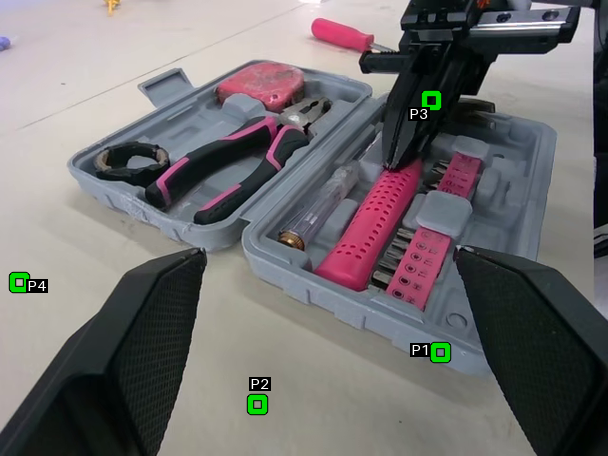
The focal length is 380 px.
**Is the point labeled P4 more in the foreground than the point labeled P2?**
No.

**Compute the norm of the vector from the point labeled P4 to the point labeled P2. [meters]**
0.133 meters.

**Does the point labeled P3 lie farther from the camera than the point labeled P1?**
Yes.

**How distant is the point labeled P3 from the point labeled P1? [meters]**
0.132 meters.

